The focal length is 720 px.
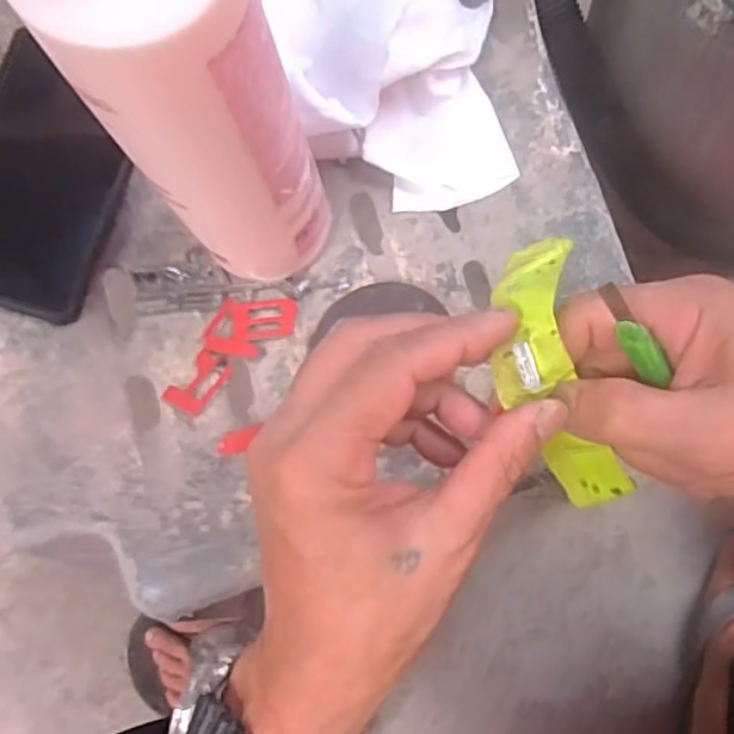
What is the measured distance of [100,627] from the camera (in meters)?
0.768

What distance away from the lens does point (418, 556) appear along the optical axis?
0.750 ft

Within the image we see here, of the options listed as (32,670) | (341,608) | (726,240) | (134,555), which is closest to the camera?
(341,608)

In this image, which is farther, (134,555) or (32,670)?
(32,670)

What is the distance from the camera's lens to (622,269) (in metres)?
0.409

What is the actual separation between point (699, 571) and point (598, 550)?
0.115 meters

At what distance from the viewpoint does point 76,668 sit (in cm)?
76.6

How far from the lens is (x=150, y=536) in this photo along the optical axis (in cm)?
40.1

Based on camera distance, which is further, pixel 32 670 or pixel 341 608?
pixel 32 670

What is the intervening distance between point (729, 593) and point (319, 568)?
0.622 metres

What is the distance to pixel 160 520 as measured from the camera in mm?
404

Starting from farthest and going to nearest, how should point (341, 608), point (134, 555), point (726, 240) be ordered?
point (726, 240) → point (134, 555) → point (341, 608)

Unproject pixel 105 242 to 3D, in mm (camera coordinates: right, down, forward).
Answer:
(-151, -72, 472)

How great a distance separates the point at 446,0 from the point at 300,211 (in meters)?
0.155

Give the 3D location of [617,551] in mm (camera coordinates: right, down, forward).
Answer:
(276, 204, 745)

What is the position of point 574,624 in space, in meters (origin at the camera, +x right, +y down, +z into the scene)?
(0.222, 0.274, 0.721)

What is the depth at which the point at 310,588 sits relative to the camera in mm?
226

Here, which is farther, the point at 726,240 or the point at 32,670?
the point at 32,670

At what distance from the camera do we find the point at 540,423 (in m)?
0.243

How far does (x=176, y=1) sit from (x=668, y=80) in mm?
451

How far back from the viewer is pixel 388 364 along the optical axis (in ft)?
0.736

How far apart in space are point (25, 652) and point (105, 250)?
51.1 centimetres
